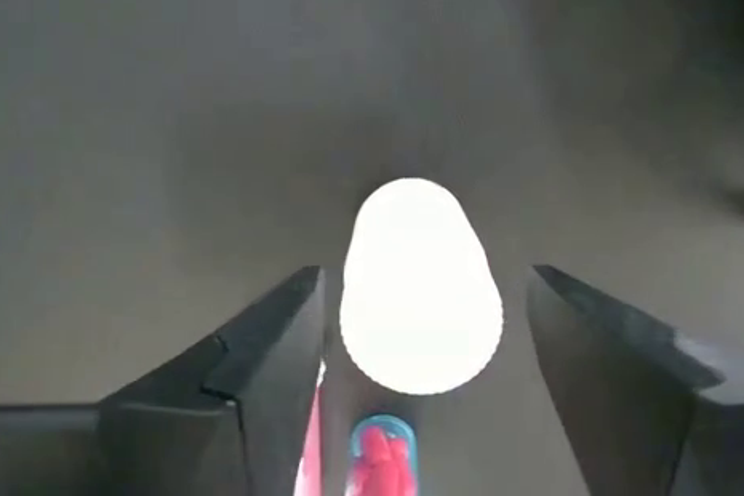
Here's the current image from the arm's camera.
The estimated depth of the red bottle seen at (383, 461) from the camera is one hundred fifty-nine millimetres.
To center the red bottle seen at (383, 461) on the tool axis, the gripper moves twelve millimetres left and seventy-three millimetres down.
